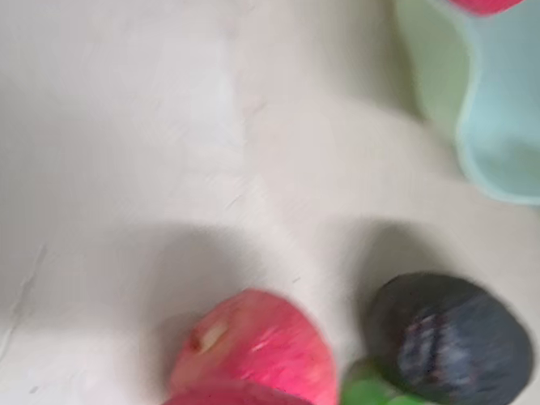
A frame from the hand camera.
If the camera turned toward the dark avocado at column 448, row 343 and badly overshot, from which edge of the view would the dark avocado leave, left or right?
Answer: left
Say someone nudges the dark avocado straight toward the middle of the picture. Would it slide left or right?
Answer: left
